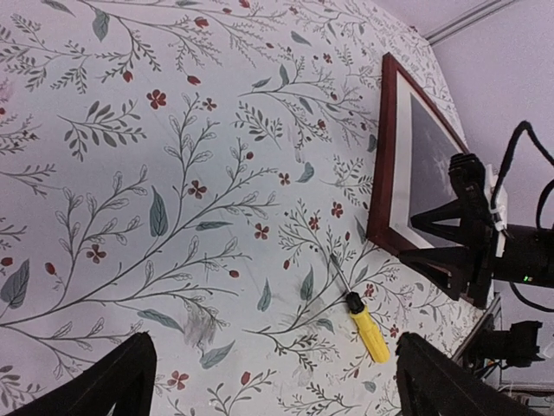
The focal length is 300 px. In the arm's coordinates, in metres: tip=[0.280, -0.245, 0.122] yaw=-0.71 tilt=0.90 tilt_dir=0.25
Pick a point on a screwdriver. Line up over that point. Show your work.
Screwdriver: at (368, 329)
Going straight down, the gripper lands at: (176, 314)
Offset right in the picture ≈ 0.184 m
Offset up in the picture ≈ -0.028 m
Picture right, in the arm's axes = (cos(yaw), sin(yaw)) = (cos(-0.71), sin(-0.71)) = (0.758, -0.652)
Picture up, in the arm's axes = (-sin(yaw), cos(yaw)) = (0.652, 0.758)
Move = offset right · picture right + offset up · picture up = 0.184 · (0.758, -0.652) + (-0.028) · (0.652, 0.758) = (0.121, -0.141) m
New position = tip + move = (0.280, -0.245) + (0.121, -0.141) = (0.401, -0.386) m
Distance to move = √(0.121² + (-0.141)²) = 0.186 m
Lined up before moving (within 0.02 m)? 0.186 ≥ 0.02, so no
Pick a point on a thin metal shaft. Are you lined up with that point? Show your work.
Thin metal shaft: at (333, 257)
Going straight down, the gripper lands at: (176, 314)
Offset right in the picture ≈ 0.150 m
Offset up in the picture ≈ 0.047 m
Picture right, in the arm's axes = (cos(yaw), sin(yaw)) = (cos(-0.71), sin(-0.71)) = (0.758, -0.652)
Picture up, in the arm's axes = (-sin(yaw), cos(yaw)) = (0.652, 0.758)
Move = offset right · picture right + offset up · picture up = 0.150 · (0.758, -0.652) + 0.047 · (0.652, 0.758) = (0.144, -0.062) m
New position = tip + move = (0.280, -0.245) + (0.144, -0.062) = (0.424, -0.307) m
Distance to move = √(0.144² + (-0.062)²) = 0.157 m
Lined up (within 0.02 m)? 0.157 ≥ 0.02, so no
